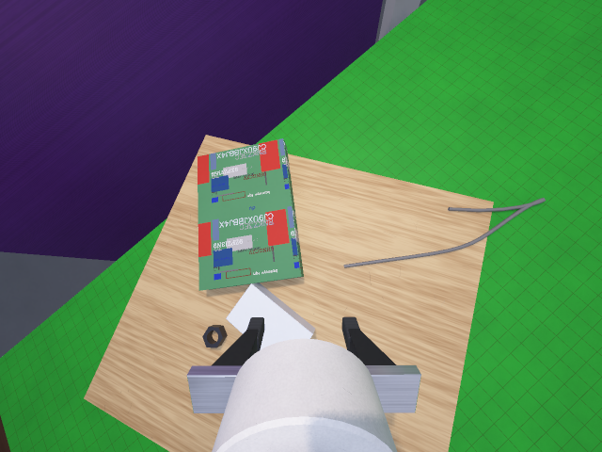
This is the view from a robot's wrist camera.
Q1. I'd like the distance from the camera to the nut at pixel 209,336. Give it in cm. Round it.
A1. roughly 30 cm

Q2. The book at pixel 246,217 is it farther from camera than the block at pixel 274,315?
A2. yes

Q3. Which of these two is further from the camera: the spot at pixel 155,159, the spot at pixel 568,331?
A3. the spot at pixel 155,159

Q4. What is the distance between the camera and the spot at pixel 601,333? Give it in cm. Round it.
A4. roughly 25 cm

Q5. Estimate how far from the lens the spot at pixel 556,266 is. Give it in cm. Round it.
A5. roughly 27 cm

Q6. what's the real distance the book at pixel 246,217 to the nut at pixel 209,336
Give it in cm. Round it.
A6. roughly 17 cm

